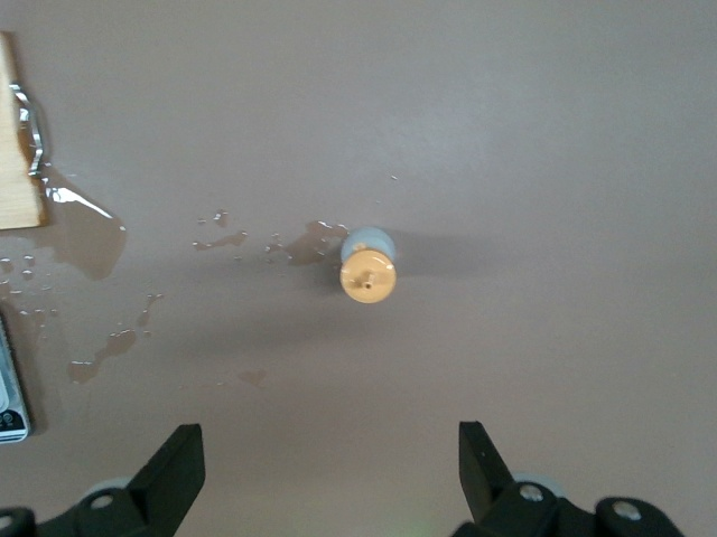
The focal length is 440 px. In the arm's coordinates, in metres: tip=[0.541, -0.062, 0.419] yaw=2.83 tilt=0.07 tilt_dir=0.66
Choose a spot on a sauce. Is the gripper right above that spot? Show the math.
Sauce: at (368, 269)
Going straight down, the gripper lands at: (358, 284)
Offset right in the image ≈ 0.009 m
Offset up in the image ≈ 0.014 m
Image right, in the arm's axes = (cos(yaw), sin(yaw)) = (cos(2.83), sin(2.83)) = (-0.952, 0.307)
Image up, in the arm's axes = (-sin(yaw), cos(yaw)) = (-0.307, -0.952)
Move = offset right · image right + offset up · image up = 0.009 · (-0.952, 0.307) + 0.014 · (-0.307, -0.952) = (-0.013, -0.011) m
New position = tip + move = (0.541, -0.062) + (-0.013, -0.011) = (0.528, -0.073) m
Length of the move = √((-0.013)² + (-0.011)²) = 0.017 m
Lined up (within 0.02 m)? 0.017 < 0.02, so yes
